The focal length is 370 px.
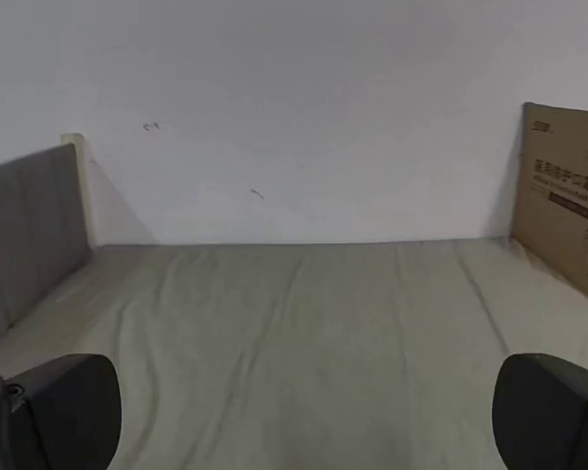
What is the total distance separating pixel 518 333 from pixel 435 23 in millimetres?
915

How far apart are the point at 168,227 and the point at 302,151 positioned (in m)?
0.508

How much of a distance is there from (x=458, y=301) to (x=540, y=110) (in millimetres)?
720

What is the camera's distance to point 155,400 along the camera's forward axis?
56.0 centimetres

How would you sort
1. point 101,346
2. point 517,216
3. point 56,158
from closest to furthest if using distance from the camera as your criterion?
point 101,346 < point 56,158 < point 517,216

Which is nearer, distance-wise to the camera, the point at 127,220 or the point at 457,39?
the point at 457,39

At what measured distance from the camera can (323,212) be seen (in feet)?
3.883

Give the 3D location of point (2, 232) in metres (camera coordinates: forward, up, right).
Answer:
(0.683, -0.014, -0.666)

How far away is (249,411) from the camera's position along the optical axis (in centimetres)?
55.5

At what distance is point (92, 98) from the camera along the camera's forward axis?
1.021 meters

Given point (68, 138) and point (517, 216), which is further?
point (517, 216)

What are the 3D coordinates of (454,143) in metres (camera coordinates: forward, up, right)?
(1.109, 0.292, 0.525)

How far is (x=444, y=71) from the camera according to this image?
1.022m

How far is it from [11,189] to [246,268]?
0.653 metres

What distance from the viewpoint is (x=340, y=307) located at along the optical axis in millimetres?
845

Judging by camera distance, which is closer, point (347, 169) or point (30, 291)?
point (30, 291)

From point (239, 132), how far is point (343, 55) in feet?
1.289

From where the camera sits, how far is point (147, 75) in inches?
39.59

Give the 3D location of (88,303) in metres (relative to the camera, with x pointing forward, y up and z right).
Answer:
(0.827, -0.182, -0.509)

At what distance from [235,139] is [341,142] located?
32.5 centimetres

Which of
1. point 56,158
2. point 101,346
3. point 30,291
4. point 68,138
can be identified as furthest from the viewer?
point 68,138

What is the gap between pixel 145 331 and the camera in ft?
2.431

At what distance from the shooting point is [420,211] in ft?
3.913
